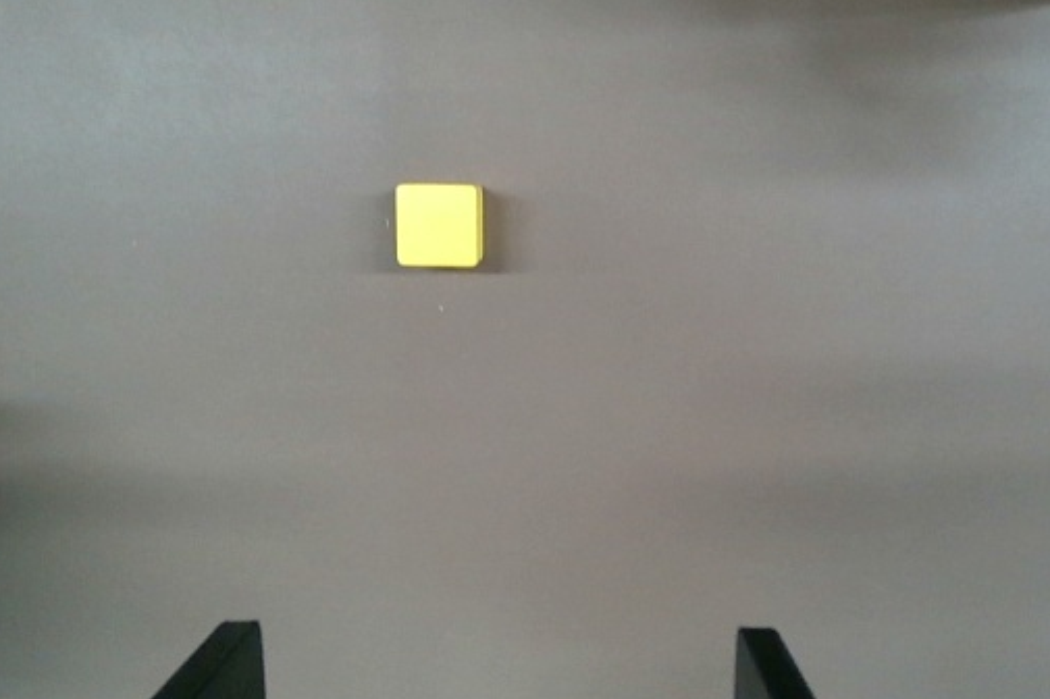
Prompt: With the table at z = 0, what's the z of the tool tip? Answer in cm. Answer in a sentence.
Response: The tool tip's height over the table is 40 cm.

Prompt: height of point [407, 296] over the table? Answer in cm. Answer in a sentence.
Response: Point [407, 296] is 0 cm above the table.

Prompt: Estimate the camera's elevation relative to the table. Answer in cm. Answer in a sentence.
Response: The lens's height over the table is 55 cm.

